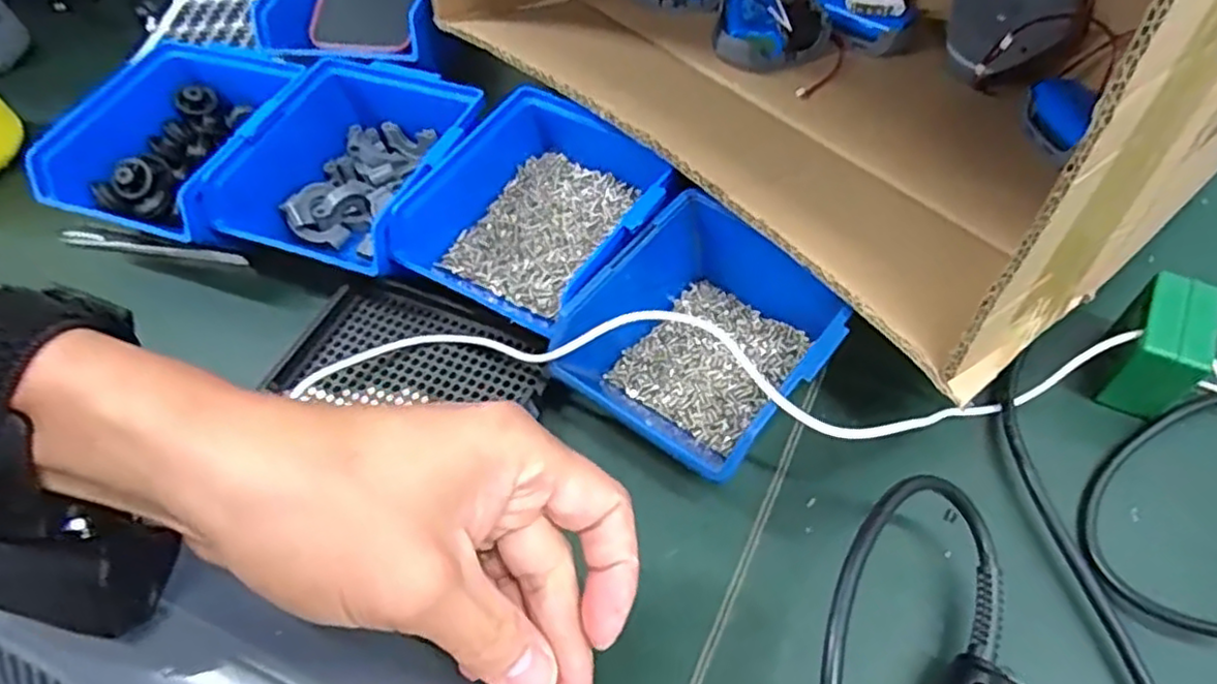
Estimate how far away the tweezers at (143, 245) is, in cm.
45.0
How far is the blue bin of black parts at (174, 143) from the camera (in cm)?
44.2
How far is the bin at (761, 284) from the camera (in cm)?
35.6
